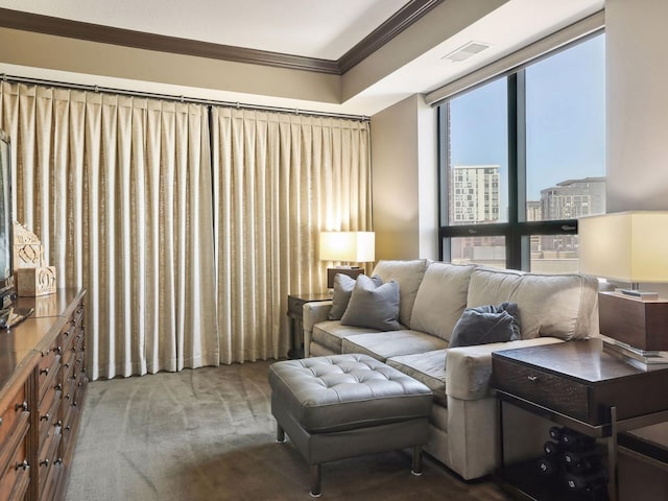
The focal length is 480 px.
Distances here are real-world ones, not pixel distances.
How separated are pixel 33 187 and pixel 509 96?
144 inches

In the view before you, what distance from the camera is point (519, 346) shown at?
2.34 metres

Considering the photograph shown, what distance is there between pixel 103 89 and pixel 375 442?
349 cm

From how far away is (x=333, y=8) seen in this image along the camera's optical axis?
330 centimetres

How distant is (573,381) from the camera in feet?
5.95

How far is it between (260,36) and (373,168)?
70.6 inches

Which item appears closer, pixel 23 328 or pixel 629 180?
pixel 23 328

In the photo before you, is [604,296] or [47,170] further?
[47,170]

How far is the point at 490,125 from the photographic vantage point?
146 inches

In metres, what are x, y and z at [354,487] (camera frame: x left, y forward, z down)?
(-0.09, 2.22, 1.09)

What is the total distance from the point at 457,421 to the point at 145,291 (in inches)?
116

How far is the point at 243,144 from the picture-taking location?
448 cm

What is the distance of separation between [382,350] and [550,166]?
164 centimetres

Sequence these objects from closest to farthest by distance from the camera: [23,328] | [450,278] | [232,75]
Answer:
[23,328] → [450,278] → [232,75]

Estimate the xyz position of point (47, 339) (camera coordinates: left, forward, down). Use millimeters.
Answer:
(971, 1635, 303)

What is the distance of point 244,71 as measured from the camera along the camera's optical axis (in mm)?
4070

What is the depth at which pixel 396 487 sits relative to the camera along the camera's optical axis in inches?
87.4

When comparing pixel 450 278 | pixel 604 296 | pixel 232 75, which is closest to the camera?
pixel 604 296

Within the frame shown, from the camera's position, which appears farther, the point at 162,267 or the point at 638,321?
the point at 162,267

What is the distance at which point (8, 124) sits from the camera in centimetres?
365

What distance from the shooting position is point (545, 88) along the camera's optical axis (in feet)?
10.5

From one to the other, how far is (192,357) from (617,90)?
3.69 m

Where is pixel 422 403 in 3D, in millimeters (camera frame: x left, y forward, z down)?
(-417, 2281, 723)
